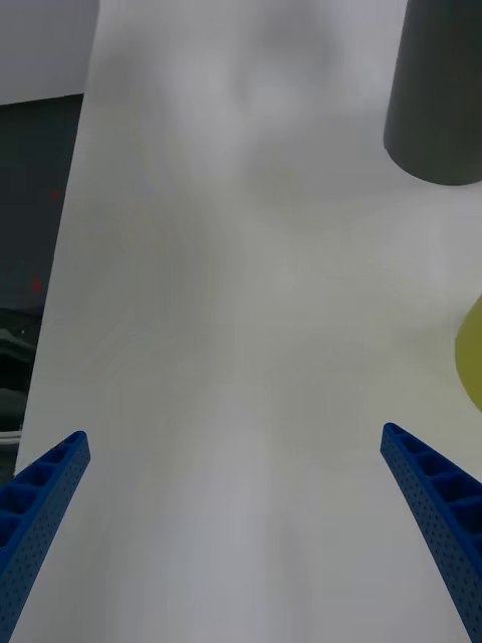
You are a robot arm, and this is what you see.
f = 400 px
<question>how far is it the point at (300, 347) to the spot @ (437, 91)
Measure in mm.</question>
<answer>about 296 mm</answer>
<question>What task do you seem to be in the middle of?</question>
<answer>Possibly tabletop object handling, but it's unclear</answer>
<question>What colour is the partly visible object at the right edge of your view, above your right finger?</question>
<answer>It is yellow-green.</answer>
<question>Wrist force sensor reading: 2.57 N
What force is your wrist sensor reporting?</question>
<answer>2.57 N</answer>
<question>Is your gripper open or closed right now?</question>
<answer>My gripper is open.</answer>
